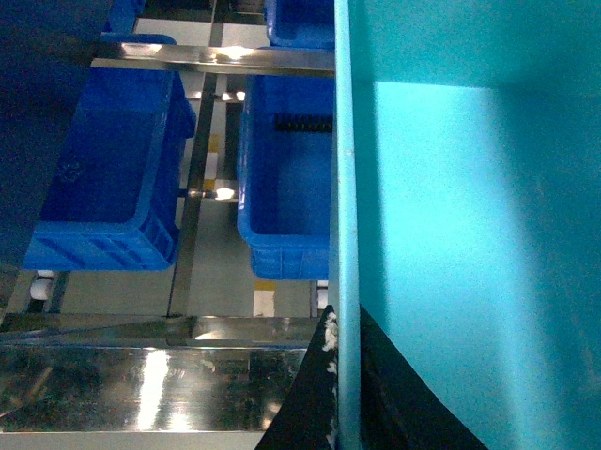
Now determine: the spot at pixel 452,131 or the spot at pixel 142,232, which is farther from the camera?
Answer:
spot at pixel 142,232
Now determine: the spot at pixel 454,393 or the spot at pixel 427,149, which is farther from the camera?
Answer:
spot at pixel 427,149
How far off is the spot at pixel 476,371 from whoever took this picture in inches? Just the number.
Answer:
7.0
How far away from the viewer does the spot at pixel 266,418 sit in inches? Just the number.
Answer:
6.3
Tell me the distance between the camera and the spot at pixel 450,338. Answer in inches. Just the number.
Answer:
7.1
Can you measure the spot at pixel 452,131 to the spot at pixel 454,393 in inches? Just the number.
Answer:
5.6
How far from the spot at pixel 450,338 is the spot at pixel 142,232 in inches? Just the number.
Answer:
16.0
